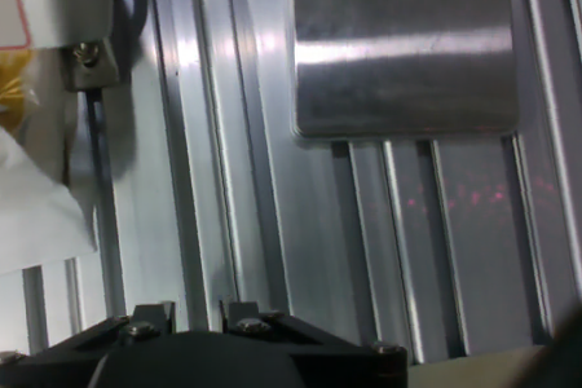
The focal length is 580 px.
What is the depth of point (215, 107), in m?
0.289
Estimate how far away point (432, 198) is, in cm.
28.0
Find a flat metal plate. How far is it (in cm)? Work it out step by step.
Pixel: (402, 32)
Edge pixels: (297, 31), (511, 25)
Span in pixels = √((511 - 297)² + (31 - 25)²) = 214 px
Physical span ≈ 9.5 cm
Depth = focal length × physical span / span in pixels = 580 × 9.5 / 214 = 25.7 cm
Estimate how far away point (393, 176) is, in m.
0.280
